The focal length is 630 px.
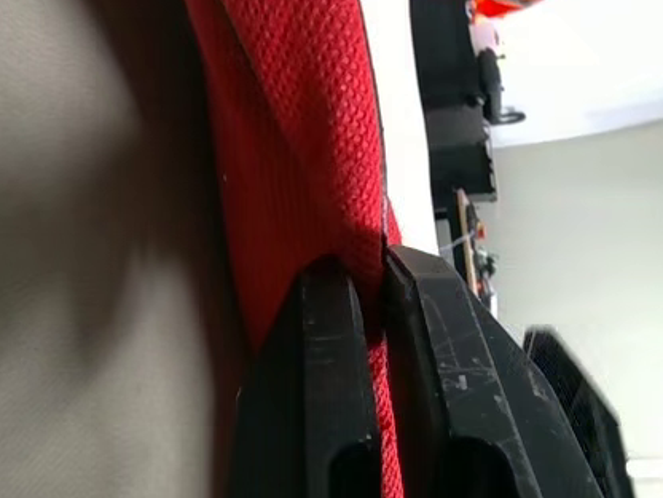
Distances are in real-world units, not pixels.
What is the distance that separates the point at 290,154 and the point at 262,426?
0.04 m

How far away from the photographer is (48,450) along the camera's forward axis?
3.51 inches

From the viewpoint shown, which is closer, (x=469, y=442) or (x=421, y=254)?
(x=469, y=442)

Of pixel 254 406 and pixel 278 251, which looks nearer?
pixel 254 406

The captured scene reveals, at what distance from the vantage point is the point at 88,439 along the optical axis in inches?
3.80

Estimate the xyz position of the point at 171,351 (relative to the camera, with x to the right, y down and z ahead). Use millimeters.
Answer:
(-30, 19, 119)

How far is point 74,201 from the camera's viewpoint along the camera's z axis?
0.312 feet

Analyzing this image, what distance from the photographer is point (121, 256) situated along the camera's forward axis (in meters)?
0.11

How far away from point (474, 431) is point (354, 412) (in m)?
0.01

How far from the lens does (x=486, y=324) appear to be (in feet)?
0.25

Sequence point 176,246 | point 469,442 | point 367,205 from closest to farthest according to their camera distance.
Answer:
1. point 469,442
2. point 367,205
3. point 176,246

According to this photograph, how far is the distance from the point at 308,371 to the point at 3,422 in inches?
1.71

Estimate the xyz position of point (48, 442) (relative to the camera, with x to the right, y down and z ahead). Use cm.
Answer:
(-4.0, 2.8, 8.9)

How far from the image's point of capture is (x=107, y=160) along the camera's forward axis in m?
0.10

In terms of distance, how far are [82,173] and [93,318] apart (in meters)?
0.02

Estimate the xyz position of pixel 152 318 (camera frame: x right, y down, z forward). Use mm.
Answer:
(-33, 13, 114)

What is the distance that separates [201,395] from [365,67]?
79 mm

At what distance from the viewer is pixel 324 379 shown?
0.07m

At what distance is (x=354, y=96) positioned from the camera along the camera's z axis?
0.263ft

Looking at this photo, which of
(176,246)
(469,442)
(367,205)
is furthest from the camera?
(176,246)

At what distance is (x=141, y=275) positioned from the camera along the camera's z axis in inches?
4.37

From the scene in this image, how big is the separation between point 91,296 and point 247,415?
45mm

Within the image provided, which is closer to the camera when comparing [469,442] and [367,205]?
[469,442]
